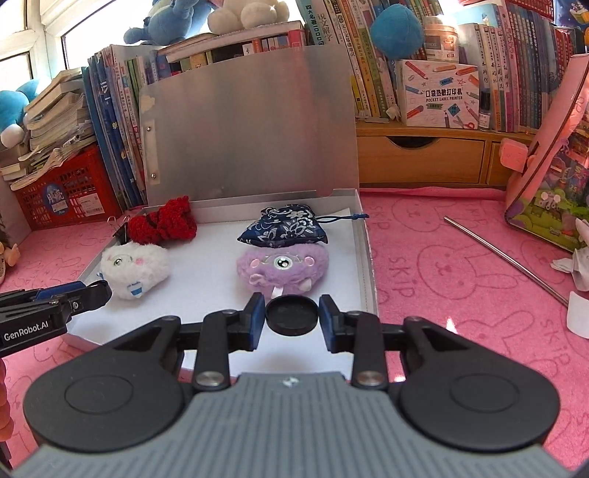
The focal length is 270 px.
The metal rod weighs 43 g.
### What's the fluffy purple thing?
A plush toy

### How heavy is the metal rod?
43 g

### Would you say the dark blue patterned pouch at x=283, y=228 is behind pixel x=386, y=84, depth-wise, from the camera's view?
No.

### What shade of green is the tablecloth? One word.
Pink

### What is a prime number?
It is a whole number greater than 1 that can be divided evenly only by 1 and itself.

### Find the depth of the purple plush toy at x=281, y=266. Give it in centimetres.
21.7 cm.

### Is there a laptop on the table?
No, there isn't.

